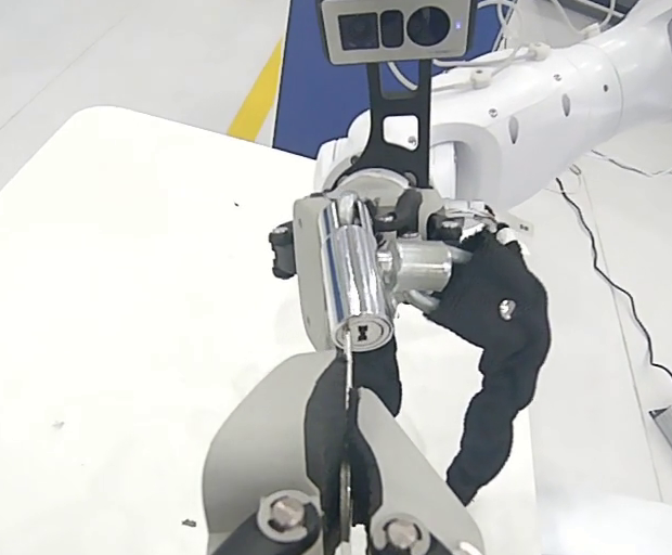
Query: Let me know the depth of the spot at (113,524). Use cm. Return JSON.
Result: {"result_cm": 34.8}
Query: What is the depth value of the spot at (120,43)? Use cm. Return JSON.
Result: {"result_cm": 223.3}
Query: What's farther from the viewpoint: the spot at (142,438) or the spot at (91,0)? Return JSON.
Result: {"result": "spot at (91,0)"}
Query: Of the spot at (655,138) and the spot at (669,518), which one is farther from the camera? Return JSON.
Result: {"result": "spot at (655,138)"}
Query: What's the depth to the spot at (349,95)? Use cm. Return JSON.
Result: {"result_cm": 118.0}
